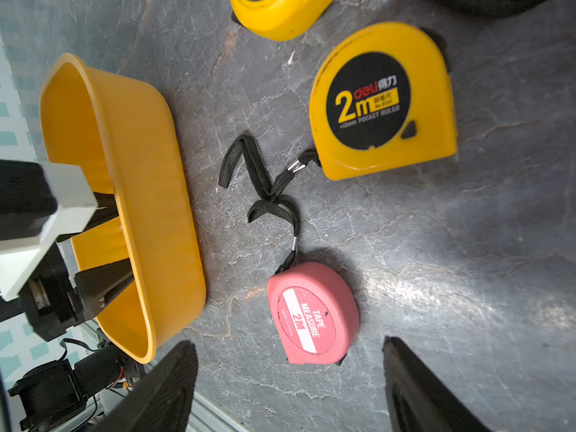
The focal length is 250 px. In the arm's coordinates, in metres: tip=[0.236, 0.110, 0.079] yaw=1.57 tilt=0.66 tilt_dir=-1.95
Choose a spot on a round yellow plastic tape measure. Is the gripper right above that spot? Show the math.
Round yellow plastic tape measure: at (380, 98)
Where the gripper would land: (360, 281)
Error right in the image ≈ 0.013 m
Error up in the image ≈ 0.091 m
Image right, in the arm's axes = (cos(yaw), sin(yaw)) = (cos(1.57), sin(1.57)) = (0.001, 1.000)
Image up, in the arm's axes = (-sin(yaw), cos(yaw)) = (-1.000, 0.001)
Move = error right × image right + error up × image up = 0.013 × (0.001, 1.000) + 0.091 × (-1.000, 0.001) = (-0.091, 0.013) m
Goal = tip + move = (0.236, 0.110) + (-0.091, 0.013) = (0.145, 0.123) m
Length of the move = √((-0.091)² + 0.013²) = 0.092 m
Lined up (within 0.02 m)? 0.092 ≥ 0.02, so no
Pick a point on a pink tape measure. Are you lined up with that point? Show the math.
Pink tape measure: at (313, 307)
Where the gripper would land: (360, 281)
Error right in the image ≈ -0.021 m
Error up in the image ≈ -0.015 m
Image right, in the arm's axes = (cos(yaw), sin(yaw)) = (cos(1.57), sin(1.57)) = (0.001, 1.000)
Image up, in the arm's axes = (-sin(yaw), cos(yaw)) = (-1.000, 0.001)
Move = error right × image right + error up × image up = -0.021 × (0.001, 1.000) + (-0.015) × (-1.000, 0.001) = (0.015, -0.021) m
Goal = tip + move = (0.236, 0.110) + (0.015, -0.021) = (0.251, 0.089) m
Length of the move = √(0.015² + (-0.021)²) = 0.026 m
Lined up (within 0.02 m)? 0.026 ≥ 0.02, so no
